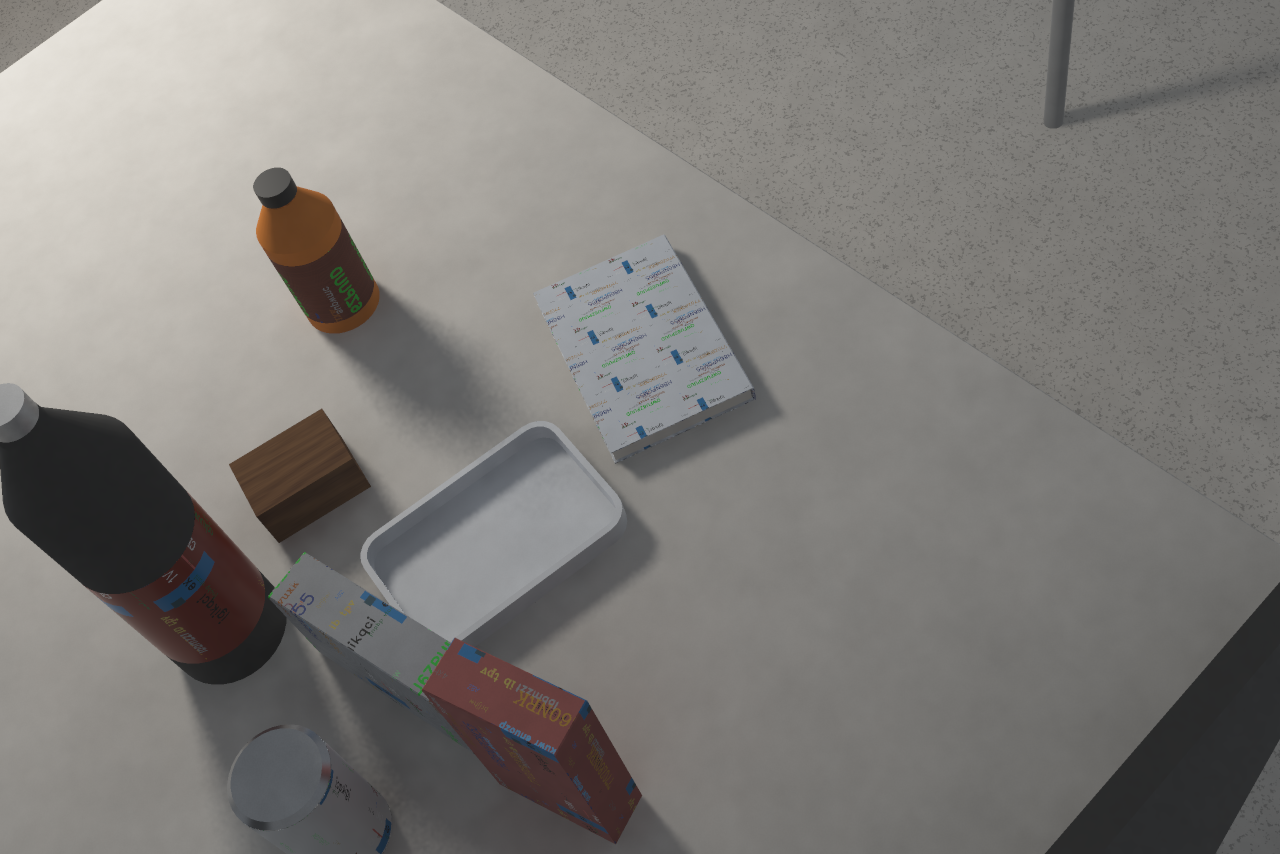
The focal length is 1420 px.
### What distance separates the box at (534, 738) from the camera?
About 78.9 cm

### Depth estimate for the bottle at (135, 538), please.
About 87.7 cm

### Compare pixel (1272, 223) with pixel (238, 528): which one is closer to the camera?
Pixel (238, 528)

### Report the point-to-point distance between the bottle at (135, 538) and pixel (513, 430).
About 32.3 cm

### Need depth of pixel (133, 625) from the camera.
About 96.3 cm

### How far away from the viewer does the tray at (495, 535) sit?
About 106.1 cm

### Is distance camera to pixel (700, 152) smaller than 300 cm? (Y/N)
Y

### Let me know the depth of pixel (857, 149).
About 210.6 cm

